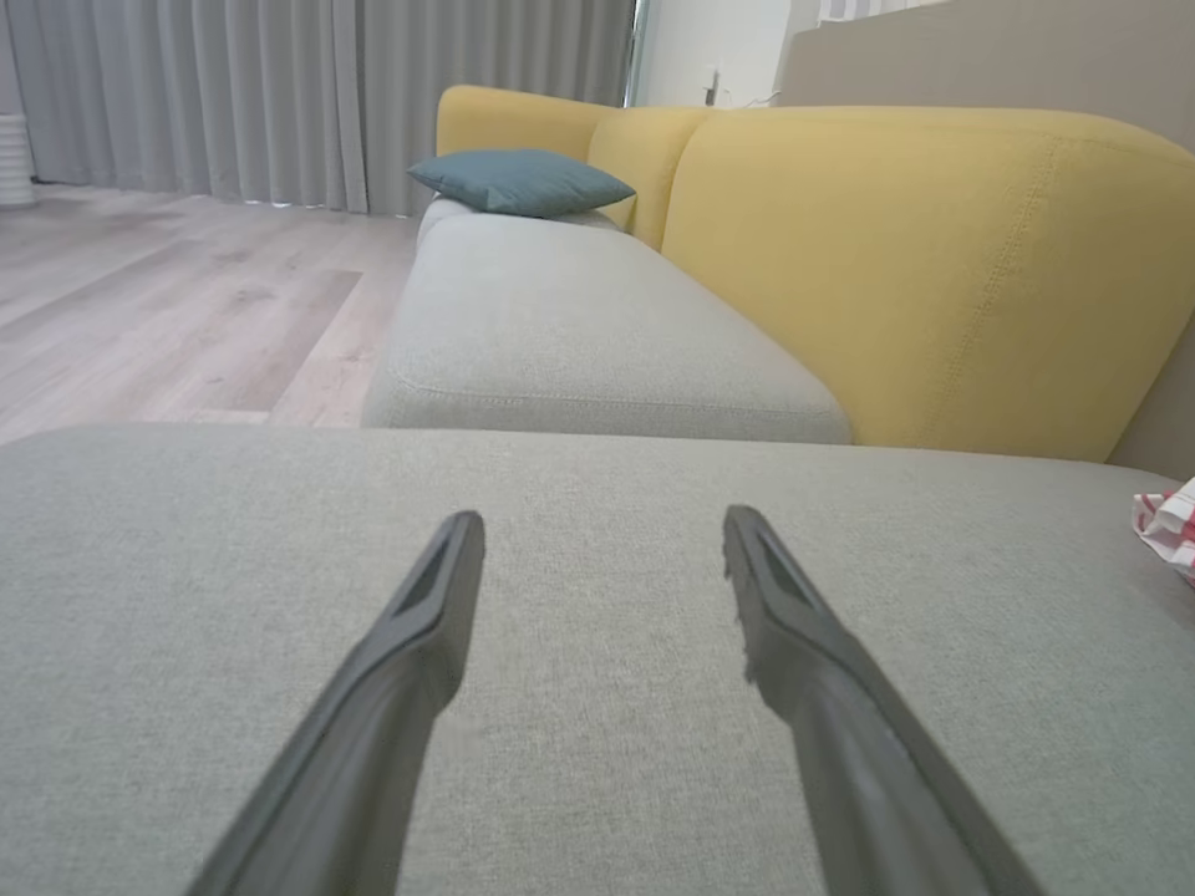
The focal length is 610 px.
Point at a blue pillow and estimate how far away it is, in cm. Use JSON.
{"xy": [509, 182], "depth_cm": 156.3}
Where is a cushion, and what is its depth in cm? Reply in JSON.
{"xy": [559, 334], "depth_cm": 70.8}
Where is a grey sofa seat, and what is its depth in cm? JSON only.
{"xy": [89, 617], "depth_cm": 25.0}
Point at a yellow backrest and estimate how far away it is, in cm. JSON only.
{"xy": [964, 250], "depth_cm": 62.6}
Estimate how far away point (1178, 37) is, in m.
0.688
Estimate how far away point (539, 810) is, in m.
0.205
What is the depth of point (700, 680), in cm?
25.9
